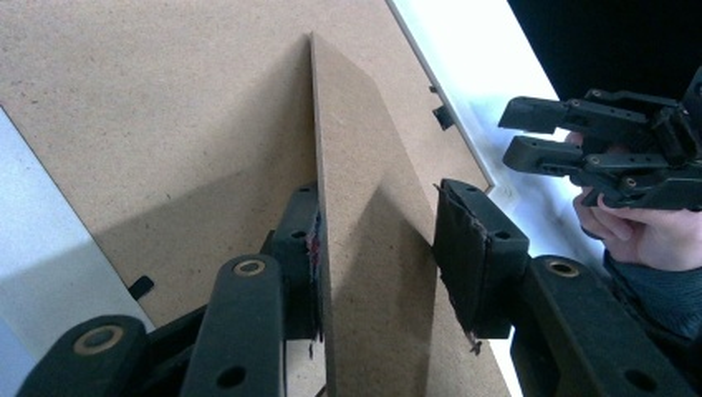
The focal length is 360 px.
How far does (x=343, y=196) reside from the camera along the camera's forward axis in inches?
3.71

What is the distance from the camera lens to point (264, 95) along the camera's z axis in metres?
0.17

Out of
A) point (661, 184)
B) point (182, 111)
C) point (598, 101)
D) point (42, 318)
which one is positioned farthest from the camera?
point (598, 101)

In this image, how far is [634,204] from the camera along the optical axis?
0.710 ft

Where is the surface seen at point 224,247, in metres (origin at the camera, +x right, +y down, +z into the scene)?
(-0.045, 0.017, 0.128)

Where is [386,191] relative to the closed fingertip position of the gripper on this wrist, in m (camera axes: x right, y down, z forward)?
(0.002, -0.010, 0.001)

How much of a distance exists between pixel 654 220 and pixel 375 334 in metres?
0.26

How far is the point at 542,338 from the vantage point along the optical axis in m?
0.06

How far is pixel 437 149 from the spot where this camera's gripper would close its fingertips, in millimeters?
141

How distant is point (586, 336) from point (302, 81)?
0.544 feet

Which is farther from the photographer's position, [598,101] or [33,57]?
[598,101]

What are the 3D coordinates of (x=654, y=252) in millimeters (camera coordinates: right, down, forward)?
(229, 40, 269)

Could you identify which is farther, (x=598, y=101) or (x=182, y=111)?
(x=598, y=101)

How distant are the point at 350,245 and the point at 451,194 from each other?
0.03 m

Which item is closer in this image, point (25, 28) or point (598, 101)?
point (25, 28)

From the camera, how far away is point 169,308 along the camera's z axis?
0.11 m

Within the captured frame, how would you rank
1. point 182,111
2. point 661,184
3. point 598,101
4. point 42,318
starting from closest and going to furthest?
point 42,318 < point 182,111 < point 661,184 < point 598,101

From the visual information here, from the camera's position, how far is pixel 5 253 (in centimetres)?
9.7

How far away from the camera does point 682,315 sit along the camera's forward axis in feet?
0.96

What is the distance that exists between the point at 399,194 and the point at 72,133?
0.11 meters

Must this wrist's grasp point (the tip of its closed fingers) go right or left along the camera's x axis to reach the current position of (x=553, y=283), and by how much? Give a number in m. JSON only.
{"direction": "right", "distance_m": 0.026}

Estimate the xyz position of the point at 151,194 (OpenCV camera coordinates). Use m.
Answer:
(-0.070, -0.002, 0.125)

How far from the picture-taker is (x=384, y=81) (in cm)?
22.2

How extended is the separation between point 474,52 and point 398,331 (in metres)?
0.32

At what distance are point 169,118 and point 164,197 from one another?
1.25 inches

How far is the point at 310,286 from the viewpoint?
0.246 ft

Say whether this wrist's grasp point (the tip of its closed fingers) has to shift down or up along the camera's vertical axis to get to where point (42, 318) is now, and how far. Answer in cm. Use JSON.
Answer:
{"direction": "down", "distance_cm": 2.6}
